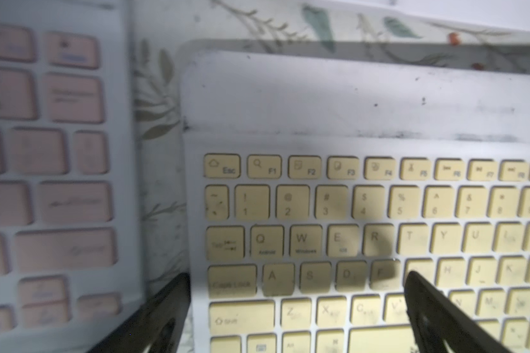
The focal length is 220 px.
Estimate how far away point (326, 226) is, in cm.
9.6
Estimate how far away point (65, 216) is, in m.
0.080
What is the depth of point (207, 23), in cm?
8.3
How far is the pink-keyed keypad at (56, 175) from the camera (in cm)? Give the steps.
Actual span ≈ 10.4 cm
Edge pixels: (56, 31), (56, 326)
Span in pixels = 326 - 31 = 295 px
Distance from the camera = focal length * actual span / span in pixels = 220 * 10.4 / 295 = 7.8 cm
